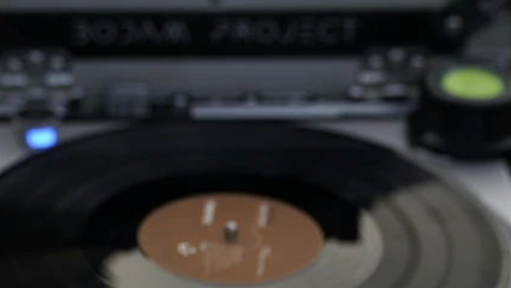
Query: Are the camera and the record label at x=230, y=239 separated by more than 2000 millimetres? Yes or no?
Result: no
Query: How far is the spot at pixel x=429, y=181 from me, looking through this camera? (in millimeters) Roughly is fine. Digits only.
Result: 1145
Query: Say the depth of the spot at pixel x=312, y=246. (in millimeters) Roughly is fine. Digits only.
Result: 1097
